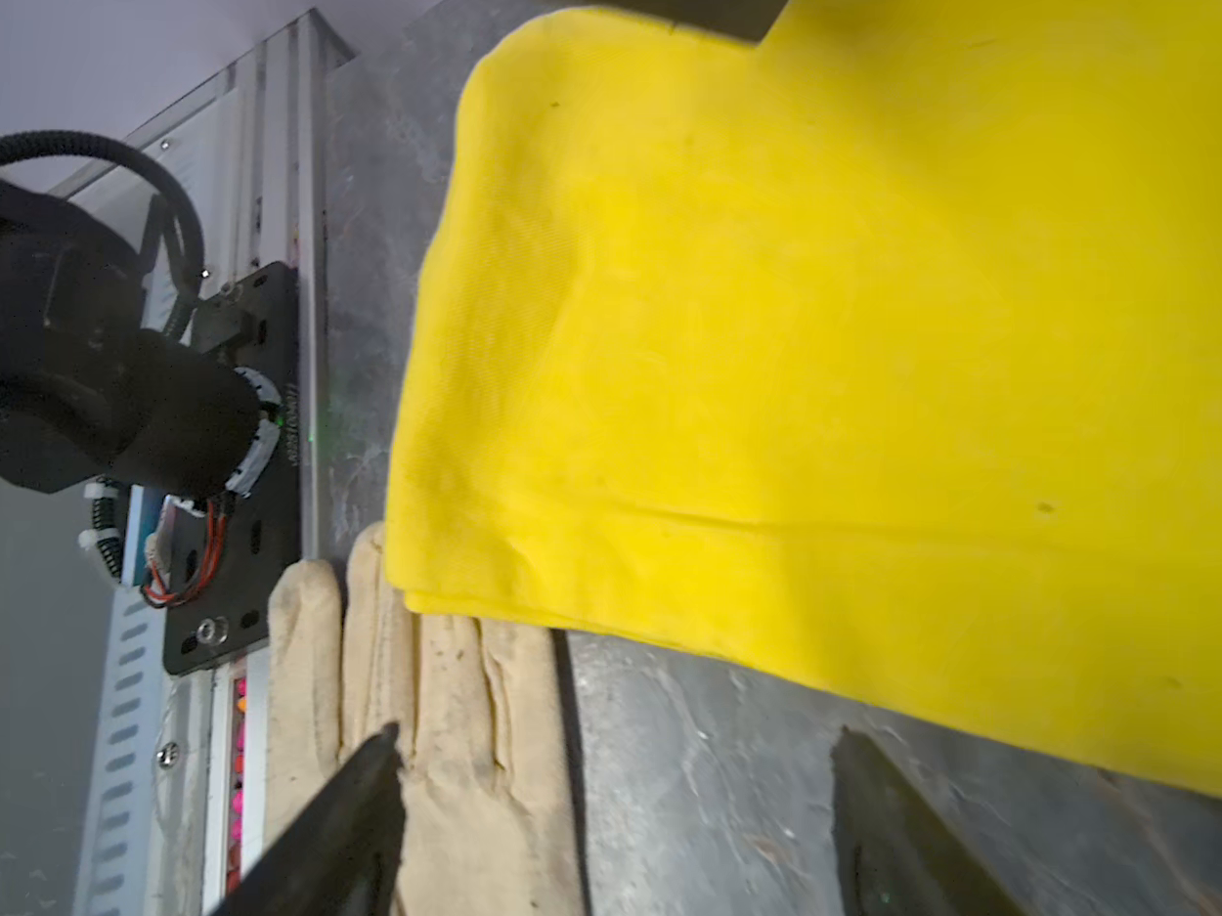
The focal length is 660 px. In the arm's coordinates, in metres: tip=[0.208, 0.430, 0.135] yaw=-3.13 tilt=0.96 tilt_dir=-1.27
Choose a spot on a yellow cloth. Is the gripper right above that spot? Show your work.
Yellow cloth: pixel (979, 355)
Going straight down, the gripper lands at: (759, 763)
Gap right in the picture ≈ 0.076 m
Gap up in the picture ≈ 0.099 m
Picture right, in the arm's axes = (cos(yaw), sin(yaw)) = (cos(-3.13), sin(-3.13)) = (-1.000, -0.012)
Picture up, in the arm's axes = (-sin(yaw), cos(yaw)) = (0.012, -1.000)
Move = gap right × picture right + gap up × picture up = 0.076 × (-1.000, -0.012) + 0.099 × (0.012, -1.000) = (-0.075, -0.100) m
Target = tip + move = (0.208, 0.430) + (-0.075, -0.100) = (0.133, 0.330) m
Distance to move = √((-0.075)² + (-0.100)²) = 0.125 m
Lined up (within 0.02 m)? 0.125 ≥ 0.02, so no
